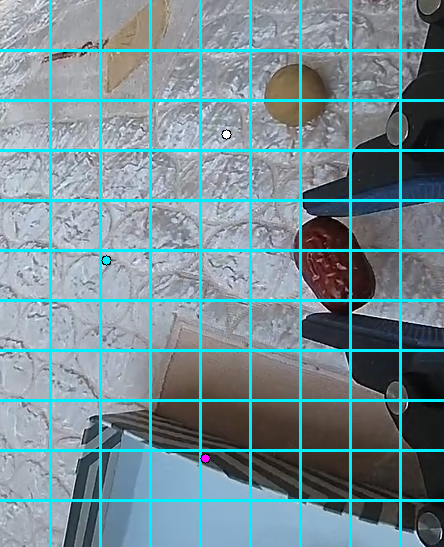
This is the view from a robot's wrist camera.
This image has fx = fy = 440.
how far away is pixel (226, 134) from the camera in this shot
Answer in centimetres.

18.3

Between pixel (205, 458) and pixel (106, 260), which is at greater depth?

pixel (106, 260)

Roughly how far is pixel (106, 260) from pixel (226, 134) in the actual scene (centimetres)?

7.8

